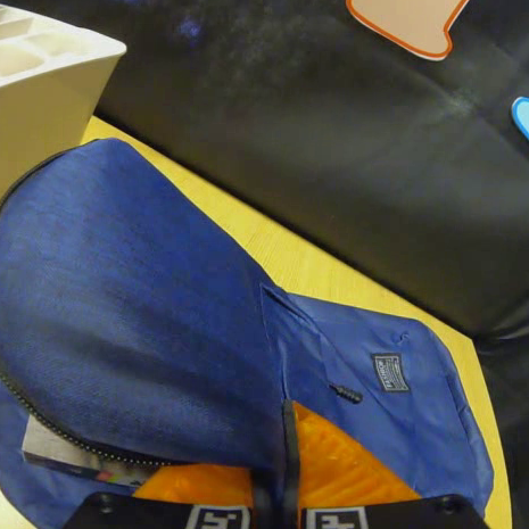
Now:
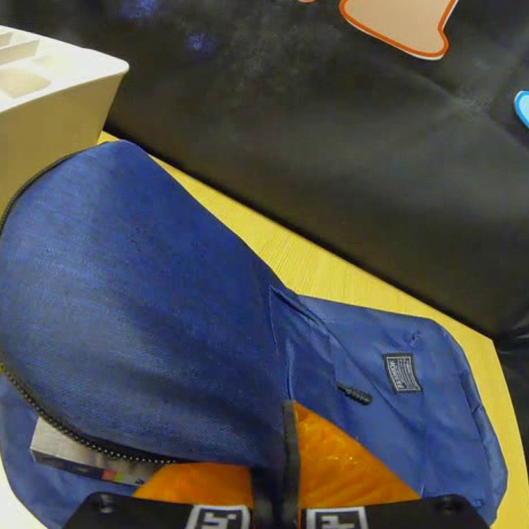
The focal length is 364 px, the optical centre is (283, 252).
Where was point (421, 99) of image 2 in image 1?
[420, 99]
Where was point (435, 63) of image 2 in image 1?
[437, 63]
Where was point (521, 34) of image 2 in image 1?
[525, 41]
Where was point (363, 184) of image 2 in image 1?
[354, 181]
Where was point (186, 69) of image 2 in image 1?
[181, 55]
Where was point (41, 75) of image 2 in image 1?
[33, 54]
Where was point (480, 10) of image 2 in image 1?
[487, 15]
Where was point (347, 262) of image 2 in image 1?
[334, 258]
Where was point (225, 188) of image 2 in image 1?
[212, 177]
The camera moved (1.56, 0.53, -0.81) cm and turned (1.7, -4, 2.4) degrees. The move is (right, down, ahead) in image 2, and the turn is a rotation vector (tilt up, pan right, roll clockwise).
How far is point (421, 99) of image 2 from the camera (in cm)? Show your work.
In image 1: (420, 99)
Lens distortion: too large to triangulate
Depth by eye ≈ 39.6 cm
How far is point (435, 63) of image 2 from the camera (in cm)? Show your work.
In image 1: (437, 63)
Lens distortion: too large to triangulate
Depth by eye ≈ 36.5 cm
